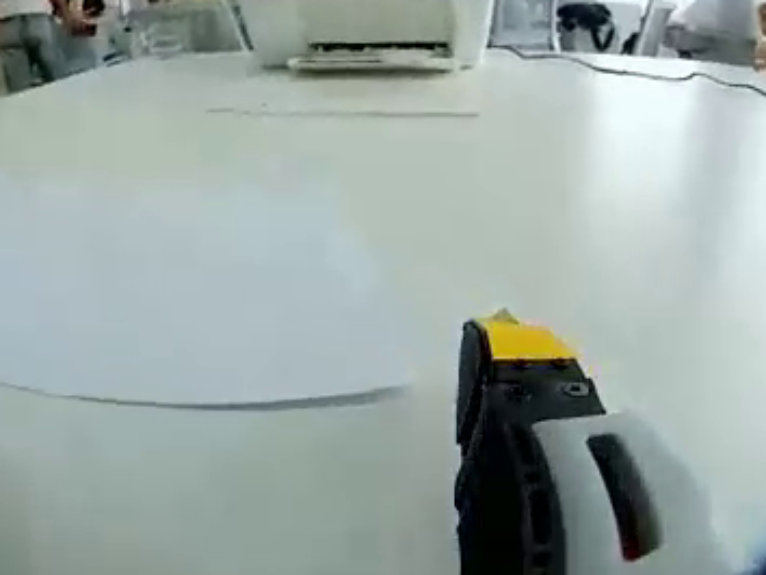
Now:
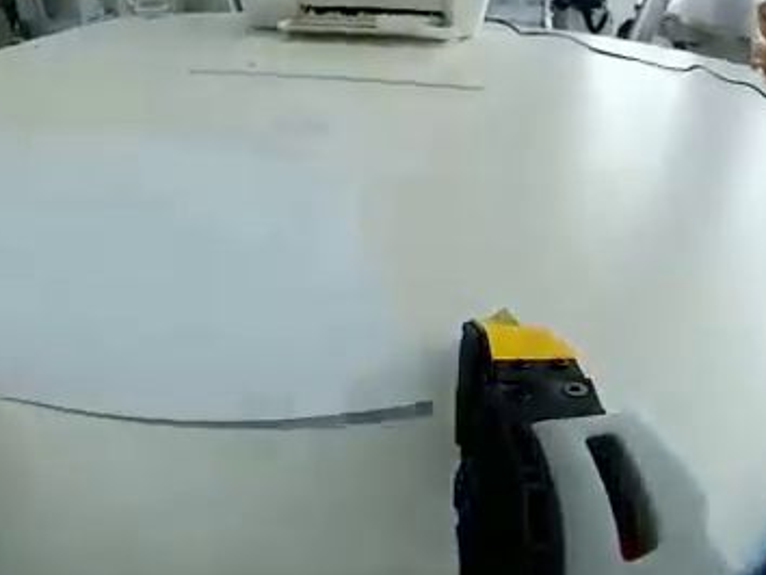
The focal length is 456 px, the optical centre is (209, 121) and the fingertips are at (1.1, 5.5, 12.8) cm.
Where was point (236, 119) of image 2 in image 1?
[251, 154]
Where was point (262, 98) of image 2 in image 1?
[271, 130]
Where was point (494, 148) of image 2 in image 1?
[492, 169]
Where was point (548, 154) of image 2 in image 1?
[544, 171]
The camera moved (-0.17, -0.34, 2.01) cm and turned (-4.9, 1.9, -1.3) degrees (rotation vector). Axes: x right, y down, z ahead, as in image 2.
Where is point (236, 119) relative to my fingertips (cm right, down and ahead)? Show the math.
Same point in image 1: (251, 154)
Lens distortion: small
With the camera's turn undone = (251, 154) rotated by (4.9, -1.9, 1.3) degrees = (235, 116)
Disparity in y = 116 - 119 = -3 px, too small to triangulate
Estimated depth: about 31.8 cm
Right of the camera = (x - centre x) * depth / focal length = (236 - 209) * 31.8 / 456 = 1.9 cm
Down from the camera = (y - centre y) * depth / focal length = (119 - 121) * 31.8 / 456 = -0.1 cm
From the fingertips = (right, down, depth) - fingertips = (1.9, -0.1, 31.8) - (1.1, 5.5, 12.8) = (0.8, -5.6, 19.0) cm
Between the fingers? no
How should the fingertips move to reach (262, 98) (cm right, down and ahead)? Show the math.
Same point in image 1: (271, 130)
Lens distortion: small
With the camera's turn undone = (271, 130) rotated by (4.9, -1.9, 1.3) degrees = (256, 92)
Disparity in x = 256 - 262 = -6 px, too small to triangulate
Estimated depth: about 36.5 cm
Right of the camera = (x - centre x) * depth / focal length = (262 - 209) * 36.5 / 456 = 4.2 cm
Down from the camera = (y - centre y) * depth / focal length = (98 - 121) * 36.5 / 456 = -1.8 cm
From the fingertips = (right, down, depth) - fingertips = (4.2, -1.8, 36.5) - (1.1, 5.5, 12.8) = (3.1, -7.3, 23.7) cm
Between the fingers? no
